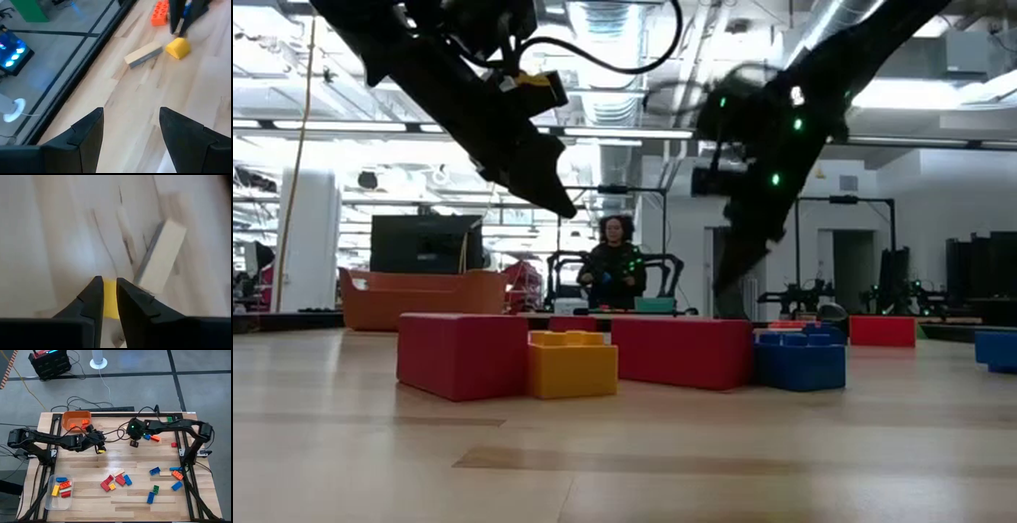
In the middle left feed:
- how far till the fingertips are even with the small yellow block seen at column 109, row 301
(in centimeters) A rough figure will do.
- 2 centimeters.
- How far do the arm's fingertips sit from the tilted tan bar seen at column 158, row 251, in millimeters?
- Around 76 millimeters, I'd say.
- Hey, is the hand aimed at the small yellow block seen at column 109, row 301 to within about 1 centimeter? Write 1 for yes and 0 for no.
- 0
